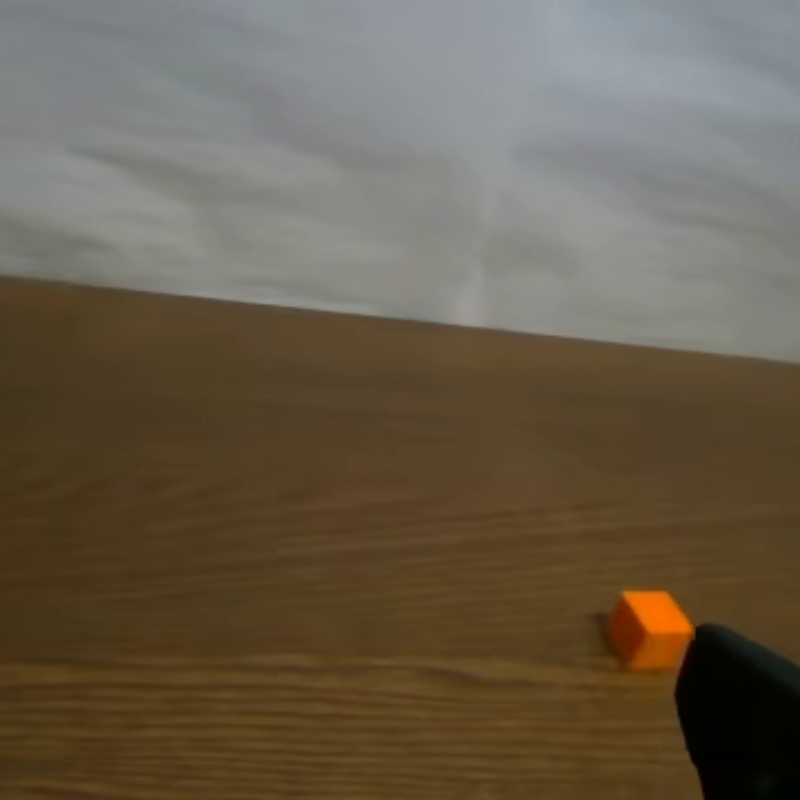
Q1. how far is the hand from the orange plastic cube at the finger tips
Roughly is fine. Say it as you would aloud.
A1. twenty-nine centimetres

